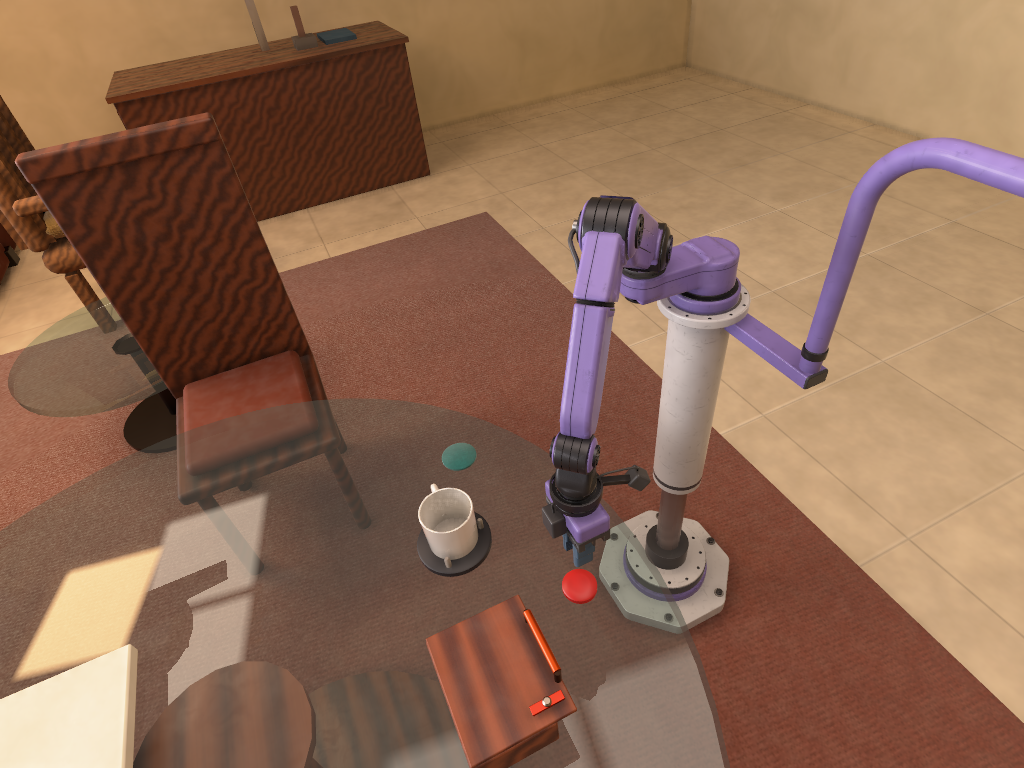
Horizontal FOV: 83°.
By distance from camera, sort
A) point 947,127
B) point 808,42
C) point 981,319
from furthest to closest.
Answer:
point 808,42, point 947,127, point 981,319

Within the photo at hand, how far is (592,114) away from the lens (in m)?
4.814

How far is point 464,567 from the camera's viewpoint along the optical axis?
3.143 ft

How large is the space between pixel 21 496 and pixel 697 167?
397.1 centimetres

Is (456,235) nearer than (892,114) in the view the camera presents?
Yes

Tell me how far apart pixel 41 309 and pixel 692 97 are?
4.921 m

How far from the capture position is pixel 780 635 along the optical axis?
155.2cm

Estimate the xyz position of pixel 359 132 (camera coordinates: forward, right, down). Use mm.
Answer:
(3807, -1006, -1659)

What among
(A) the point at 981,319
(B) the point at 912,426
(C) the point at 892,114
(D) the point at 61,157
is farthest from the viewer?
(C) the point at 892,114

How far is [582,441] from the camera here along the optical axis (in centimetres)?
68.6

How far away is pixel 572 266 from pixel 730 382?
112.5 cm

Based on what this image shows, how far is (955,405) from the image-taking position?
2094 millimetres

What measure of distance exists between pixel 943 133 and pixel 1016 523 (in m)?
3.090

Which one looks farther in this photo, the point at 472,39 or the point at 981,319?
the point at 472,39

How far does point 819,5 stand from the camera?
415.3 centimetres

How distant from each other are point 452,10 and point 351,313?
117.37 inches

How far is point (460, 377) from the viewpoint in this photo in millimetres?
2471

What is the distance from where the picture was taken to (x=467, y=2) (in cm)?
447.3

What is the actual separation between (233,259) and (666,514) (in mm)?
1393

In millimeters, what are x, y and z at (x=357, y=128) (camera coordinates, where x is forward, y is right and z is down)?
(3788, -1014, -1676)

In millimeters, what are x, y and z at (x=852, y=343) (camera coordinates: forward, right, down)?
(2396, 1413, -168)

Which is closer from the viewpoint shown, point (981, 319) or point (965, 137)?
point (981, 319)

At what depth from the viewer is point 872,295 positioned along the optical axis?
2623mm
